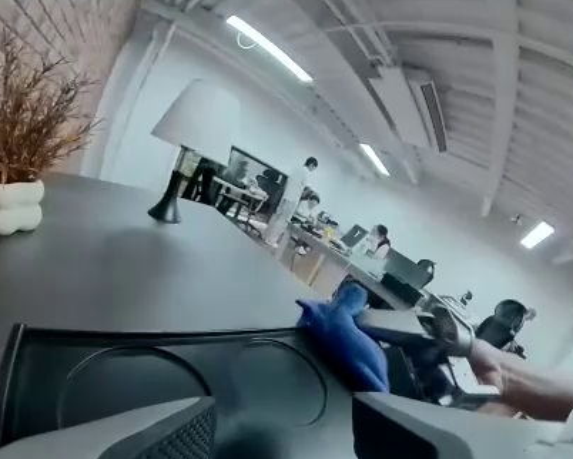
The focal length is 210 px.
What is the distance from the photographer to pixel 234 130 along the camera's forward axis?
1.865 feet

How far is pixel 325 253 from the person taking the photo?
155.8cm

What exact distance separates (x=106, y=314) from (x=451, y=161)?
15.182ft

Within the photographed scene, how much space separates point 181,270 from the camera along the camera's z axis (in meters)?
0.360

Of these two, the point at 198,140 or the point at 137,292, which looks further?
the point at 198,140

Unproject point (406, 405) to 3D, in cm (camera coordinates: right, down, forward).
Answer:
(5.4, 7.3, 6.6)

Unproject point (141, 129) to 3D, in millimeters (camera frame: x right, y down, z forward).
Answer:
(-2007, -1536, 2722)

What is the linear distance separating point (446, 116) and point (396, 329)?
3.461 m

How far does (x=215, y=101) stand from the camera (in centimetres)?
49.3

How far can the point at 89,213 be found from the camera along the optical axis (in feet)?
1.269

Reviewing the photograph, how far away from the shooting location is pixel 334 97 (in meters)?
3.308

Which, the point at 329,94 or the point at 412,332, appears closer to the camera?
the point at 412,332

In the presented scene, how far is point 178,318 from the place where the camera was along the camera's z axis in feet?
0.798

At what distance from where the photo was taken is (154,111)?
9.019ft

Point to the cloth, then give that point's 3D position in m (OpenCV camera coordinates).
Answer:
(347, 339), at (0.063, 0.109, 0.193)

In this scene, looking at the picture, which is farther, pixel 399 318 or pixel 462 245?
pixel 462 245

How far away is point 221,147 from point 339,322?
500mm

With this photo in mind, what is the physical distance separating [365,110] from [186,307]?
12.380ft
